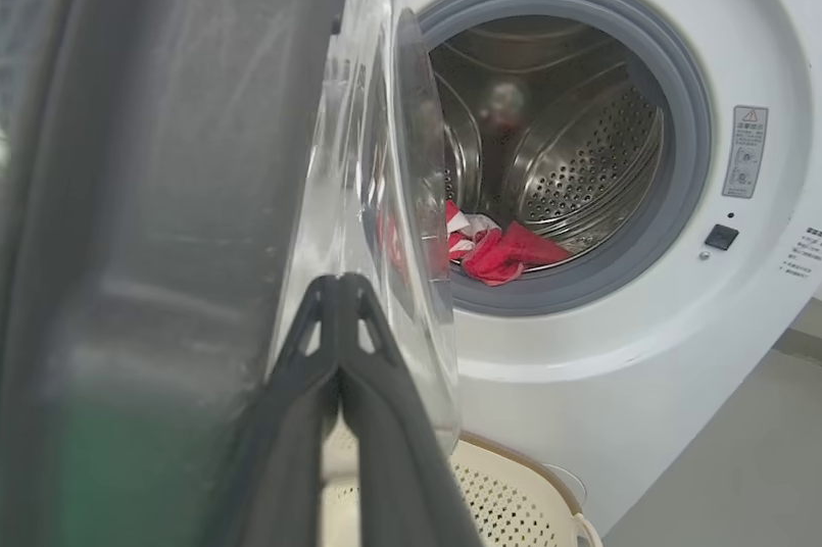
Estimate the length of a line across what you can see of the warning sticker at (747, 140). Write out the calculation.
Actual size ≈ 8.2 cm
Edges: (739, 197), (752, 106)
Size in pixels = sqrt((752 - 739)^2 + (197 - 106)^2) = 92 px
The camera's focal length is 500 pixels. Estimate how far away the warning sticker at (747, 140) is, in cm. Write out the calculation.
Depth = focal length * actual size / size in pixels = 500 * 8.2 / 92 = 44.6 cm
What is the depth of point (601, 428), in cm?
58.3
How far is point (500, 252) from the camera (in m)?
0.599
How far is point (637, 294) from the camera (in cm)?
52.0
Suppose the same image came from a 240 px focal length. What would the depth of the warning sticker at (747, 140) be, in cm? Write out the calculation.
Depth = focal length * actual size / size in pixels = 240 * 8.2 / 92 = 21.4 cm
